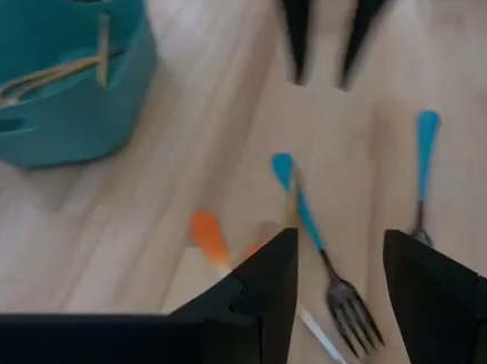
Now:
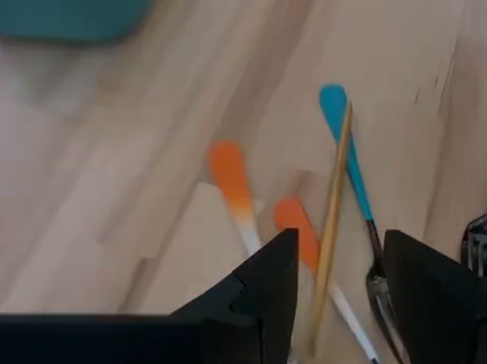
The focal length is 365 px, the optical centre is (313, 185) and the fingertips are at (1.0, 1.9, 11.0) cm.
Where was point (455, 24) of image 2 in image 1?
[372, 90]
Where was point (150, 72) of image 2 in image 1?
[140, 171]
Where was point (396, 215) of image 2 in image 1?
[343, 243]
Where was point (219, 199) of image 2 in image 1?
[202, 257]
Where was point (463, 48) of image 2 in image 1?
[381, 106]
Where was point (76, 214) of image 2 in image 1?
[90, 287]
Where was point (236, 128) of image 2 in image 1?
[210, 200]
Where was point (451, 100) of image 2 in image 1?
[376, 145]
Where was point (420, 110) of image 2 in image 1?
[352, 158]
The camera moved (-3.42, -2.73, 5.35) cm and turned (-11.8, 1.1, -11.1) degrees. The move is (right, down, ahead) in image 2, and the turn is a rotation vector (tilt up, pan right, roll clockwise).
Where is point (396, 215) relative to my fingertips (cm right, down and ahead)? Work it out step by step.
Match in image 1: (343, 243)
Lens distortion: small
With the camera's turn undone = (343, 243) rotated by (11.8, -1.1, 11.1) degrees = (331, 172)
Parallax in x = 331 - 396 = -65 px
Pixels from centre = 331 - 313 = 18 px
Depth = (focal length * move right - pixels from centre * move ahead) / parallax = (365 * (-3.42) - 18 * 5.35) / (-65) = (-1248.3 - 96.3) / (-65) = -1344.6 / (-65) = 20.7 cm
Right of the camera = (x - centre x) * depth / focal length = (396 - 313) * 20.7 / 365 = 4.7 cm
Down from the camera = (y - centre y) * depth / focal length = (215 - 185) * 20.7 / 365 = 1.7 cm
Offset = (right, down, depth) - fingertips = (4.7, 1.7, 20.7) - (1.0, 1.9, 11.0) = (3.7, -0.2, 9.7) cm
Would the fingertips close on that exact spot? no
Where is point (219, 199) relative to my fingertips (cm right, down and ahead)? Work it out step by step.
Match in image 1: (202, 257)
Lens distortion: small
With the camera's turn undone = (202, 257) rotated by (11.8, -1.1, 11.1) degrees = (191, 158)
Parallax in y = 158 - 199 = -41 px
Pixels from centre = 158 - 185 = -27 px
Depth = (focal length * move down - pixels from centre * move ahead) / parallax = (365 * (-2.73) - (-27) * 5.35) / (-41) = (-996.45 - (-144.45)) / (-41) = -852 / (-41) = 20.8 cm
Right of the camera = (x - centre x) * depth / focal length = (219 - 313) * 20.8 / 365 = -5.4 cm
Down from the camera = (y - centre y) * depth / focal length = (199 - 185) * 20.8 / 365 = 0.8 cm
Offset = (right, down, depth) - fingertips = (-5.4, 0.8, 20.8) - (1.0, 1.9, 11.0) = (-6.4, -1.1, 9.8) cm
Would the fingertips close on that exact spot? no
